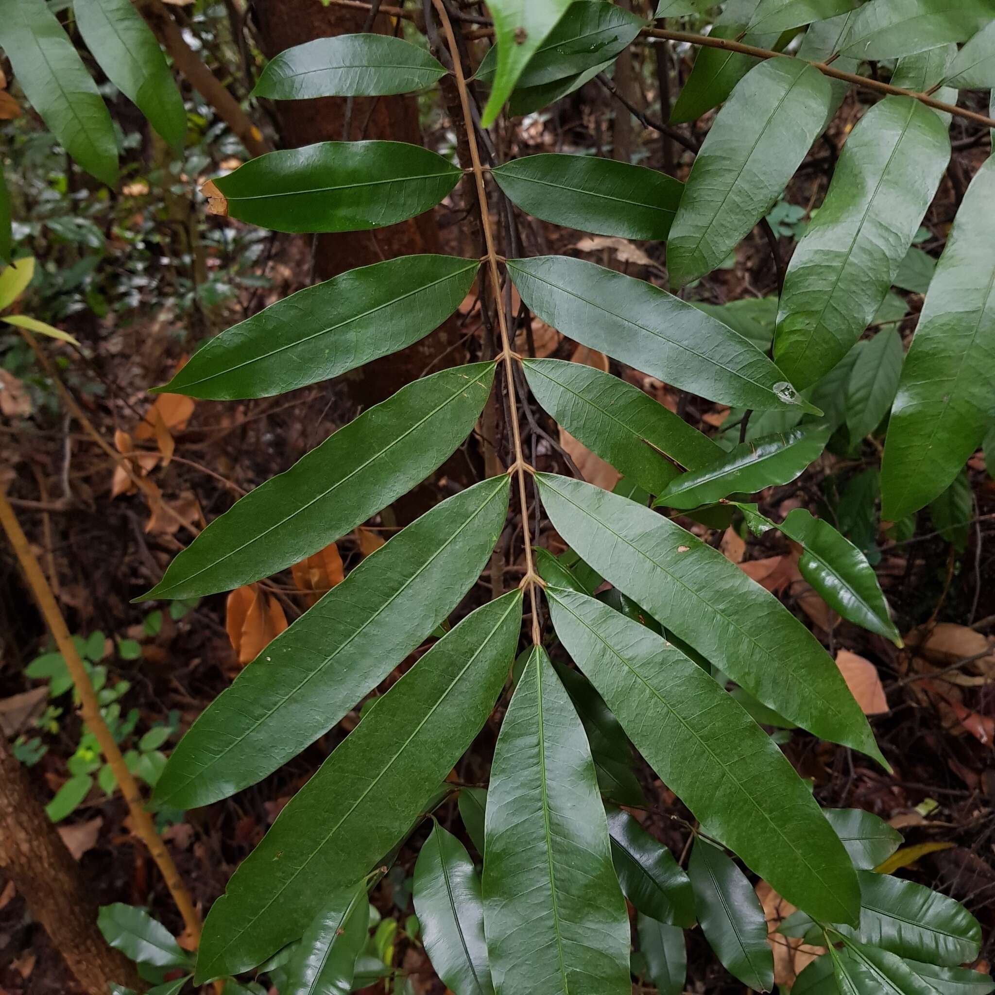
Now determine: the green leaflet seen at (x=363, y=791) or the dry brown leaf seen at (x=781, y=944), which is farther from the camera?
The dry brown leaf.
